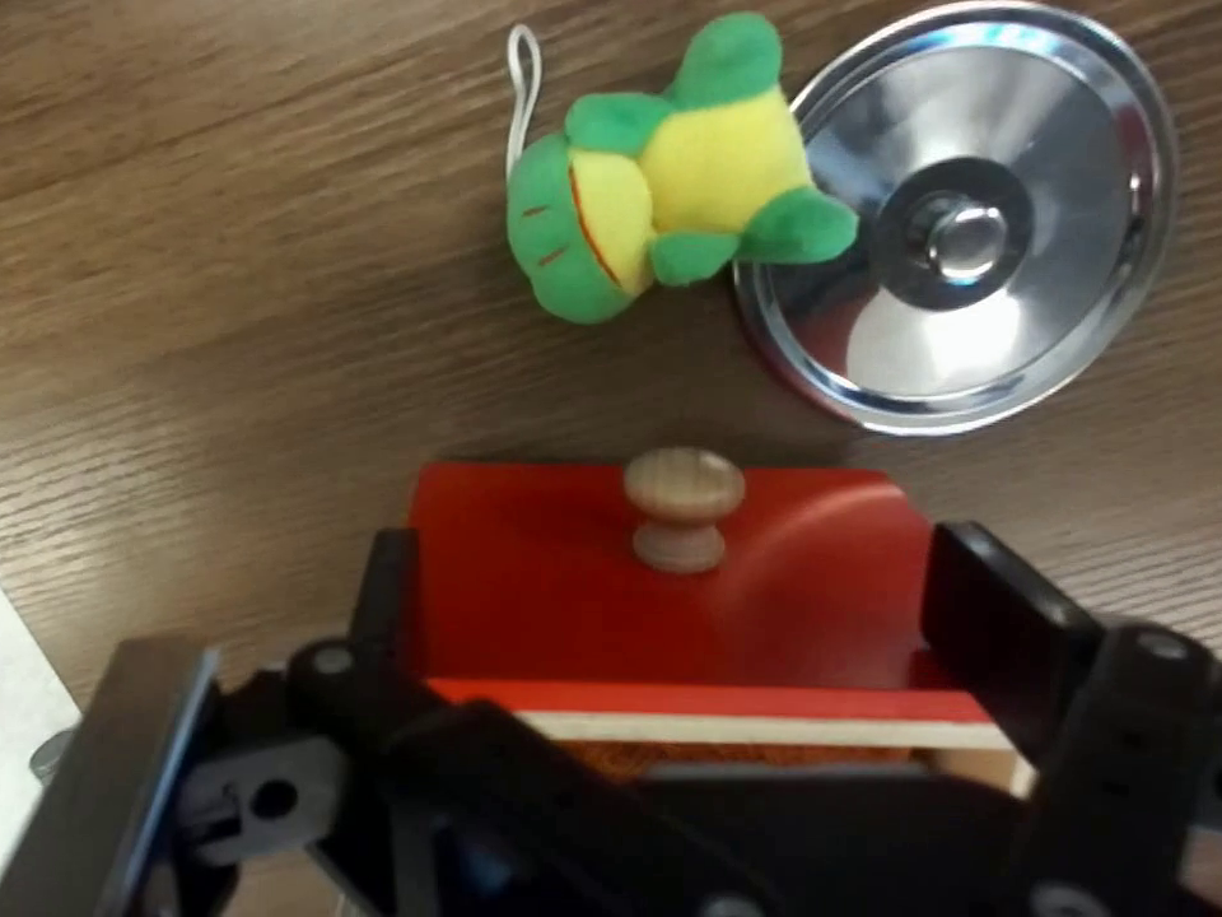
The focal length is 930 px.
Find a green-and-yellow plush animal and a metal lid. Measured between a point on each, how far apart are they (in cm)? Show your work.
Green-and-yellow plush animal: at (665, 189), depth ≈ 18.4 cm
Metal lid: at (987, 119), depth ≈ 19.9 cm
Offset across the image ≈ 7.3 cm
Depth offset = 19.9 − 18.4 = 1.5 cm
Total distance = √(offset across the image² + depth offset²) = √(7.3² + 1.5²) = 7.5 cm
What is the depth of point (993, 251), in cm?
20.7
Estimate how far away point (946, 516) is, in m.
0.246
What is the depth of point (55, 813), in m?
0.088
